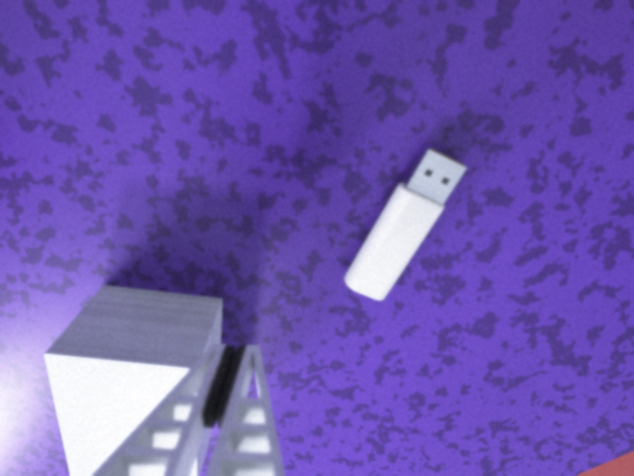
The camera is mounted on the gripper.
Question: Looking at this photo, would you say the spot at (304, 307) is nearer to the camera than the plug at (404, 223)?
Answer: No.

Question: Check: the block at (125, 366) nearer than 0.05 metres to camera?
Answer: No.

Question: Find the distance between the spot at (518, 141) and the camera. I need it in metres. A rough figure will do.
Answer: ~0.11 metres.

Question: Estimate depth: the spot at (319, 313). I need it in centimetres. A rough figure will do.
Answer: ~14 centimetres.

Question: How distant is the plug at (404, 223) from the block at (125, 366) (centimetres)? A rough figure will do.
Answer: ~8 centimetres.

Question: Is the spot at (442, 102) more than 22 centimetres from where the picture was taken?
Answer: No.

